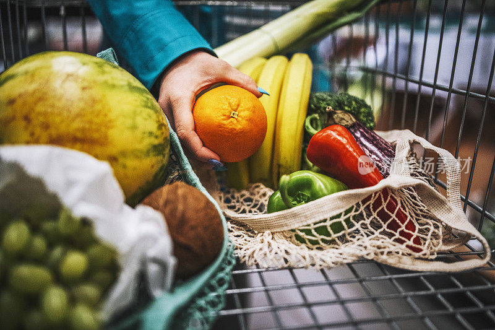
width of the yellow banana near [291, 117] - 3.2 cm
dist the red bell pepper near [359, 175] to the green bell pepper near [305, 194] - 6.2 cm
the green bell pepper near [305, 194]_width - 8.4 cm
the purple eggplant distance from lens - 55.3 cm
